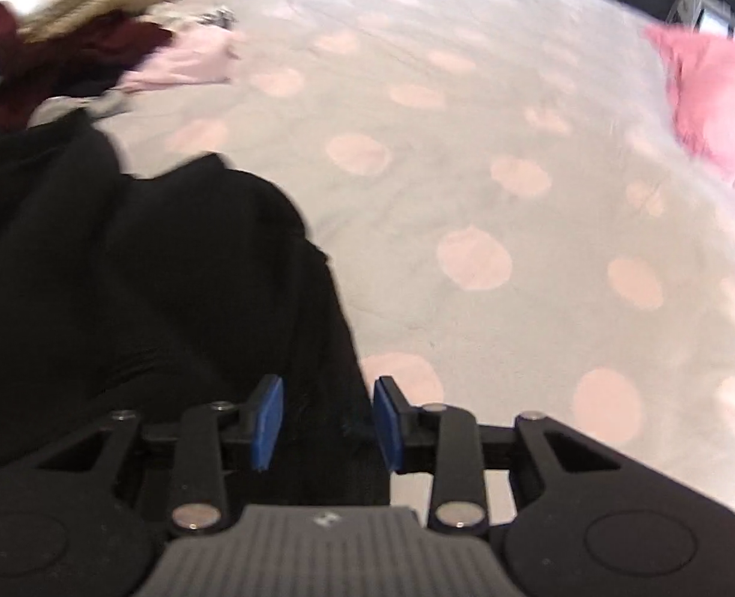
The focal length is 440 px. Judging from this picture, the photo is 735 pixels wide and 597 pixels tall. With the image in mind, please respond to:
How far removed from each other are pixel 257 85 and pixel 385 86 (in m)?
0.163

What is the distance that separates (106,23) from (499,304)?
600 mm

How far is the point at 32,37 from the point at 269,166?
36.6 cm

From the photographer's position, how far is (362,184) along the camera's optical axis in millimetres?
426

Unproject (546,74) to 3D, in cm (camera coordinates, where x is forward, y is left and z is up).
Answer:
(61.0, -29.2, 34.9)

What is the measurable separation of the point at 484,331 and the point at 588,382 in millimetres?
99

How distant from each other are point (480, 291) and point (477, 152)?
0.188 metres

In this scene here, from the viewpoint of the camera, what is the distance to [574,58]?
26.39 inches

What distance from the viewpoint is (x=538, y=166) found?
470 millimetres

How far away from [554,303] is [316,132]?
302 mm

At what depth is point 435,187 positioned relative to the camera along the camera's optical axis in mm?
433

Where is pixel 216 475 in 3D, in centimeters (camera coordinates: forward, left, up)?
(6.6, 2.4, -2.9)

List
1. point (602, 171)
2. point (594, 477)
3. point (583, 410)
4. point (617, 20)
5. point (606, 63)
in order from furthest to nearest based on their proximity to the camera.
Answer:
1. point (617, 20)
2. point (606, 63)
3. point (602, 171)
4. point (583, 410)
5. point (594, 477)

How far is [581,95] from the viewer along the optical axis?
588 mm

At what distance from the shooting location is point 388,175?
0.436 metres

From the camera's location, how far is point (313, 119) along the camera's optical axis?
0.477 metres

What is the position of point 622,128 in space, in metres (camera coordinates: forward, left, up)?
(0.552, -0.383, 0.244)

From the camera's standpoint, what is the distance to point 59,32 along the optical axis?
389 millimetres

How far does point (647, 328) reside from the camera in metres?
0.365

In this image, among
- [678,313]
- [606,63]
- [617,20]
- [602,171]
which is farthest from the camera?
[617,20]

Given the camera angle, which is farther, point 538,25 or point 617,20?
point 617,20

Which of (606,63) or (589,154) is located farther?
(606,63)
